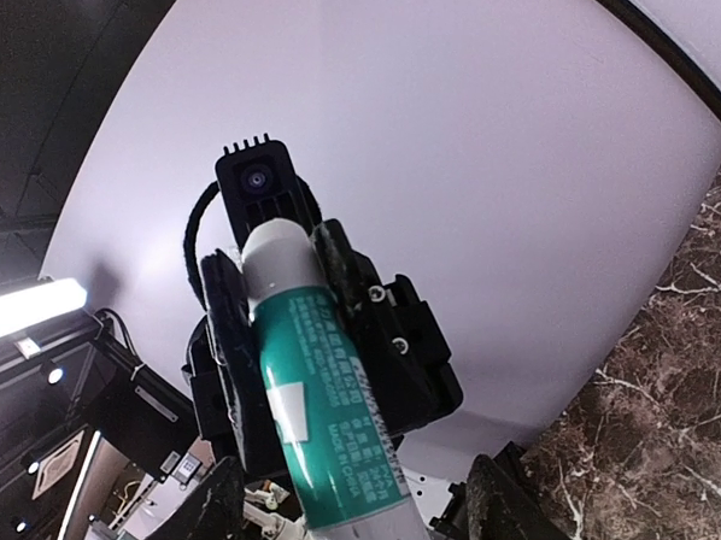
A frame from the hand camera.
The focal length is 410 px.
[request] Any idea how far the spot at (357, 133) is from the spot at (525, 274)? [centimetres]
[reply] approximately 32.8cm
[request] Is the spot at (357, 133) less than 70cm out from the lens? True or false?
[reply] true
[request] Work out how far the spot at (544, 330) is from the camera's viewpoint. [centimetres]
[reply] approximately 60.5cm
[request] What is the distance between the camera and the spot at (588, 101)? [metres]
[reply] approximately 0.547m
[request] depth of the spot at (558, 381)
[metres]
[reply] approximately 0.615m
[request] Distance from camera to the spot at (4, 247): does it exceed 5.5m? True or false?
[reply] false
